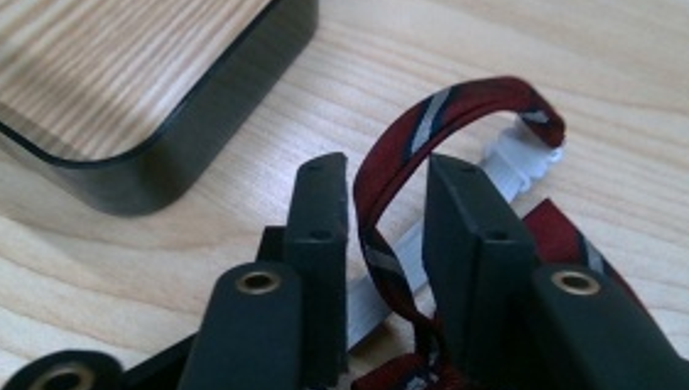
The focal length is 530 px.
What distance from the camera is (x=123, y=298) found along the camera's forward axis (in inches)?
5.24

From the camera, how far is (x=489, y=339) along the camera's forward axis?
3.09 inches

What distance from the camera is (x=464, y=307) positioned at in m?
0.078

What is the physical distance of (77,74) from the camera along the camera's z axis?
15.1 centimetres

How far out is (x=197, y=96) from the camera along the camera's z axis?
0.406ft

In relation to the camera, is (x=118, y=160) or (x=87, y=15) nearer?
(x=118, y=160)

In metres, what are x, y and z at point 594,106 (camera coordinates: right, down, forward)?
(0.076, -0.027, 0.162)

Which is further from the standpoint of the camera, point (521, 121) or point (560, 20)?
point (560, 20)

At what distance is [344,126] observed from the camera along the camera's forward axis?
0.156 meters

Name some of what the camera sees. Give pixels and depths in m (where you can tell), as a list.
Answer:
- strap [410, 138]
- white plastic fitting [518, 165]: 0.123 m

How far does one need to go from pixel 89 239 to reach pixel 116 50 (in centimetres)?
5.6

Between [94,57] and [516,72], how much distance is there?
12.8 cm

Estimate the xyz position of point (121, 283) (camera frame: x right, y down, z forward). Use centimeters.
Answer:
(-5.6, 2.2, 13.5)

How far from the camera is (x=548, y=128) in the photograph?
0.378 feet

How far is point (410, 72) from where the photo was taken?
6.52 inches

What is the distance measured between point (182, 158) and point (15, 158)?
50mm

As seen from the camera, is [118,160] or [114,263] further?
[114,263]

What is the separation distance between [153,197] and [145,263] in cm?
1.7
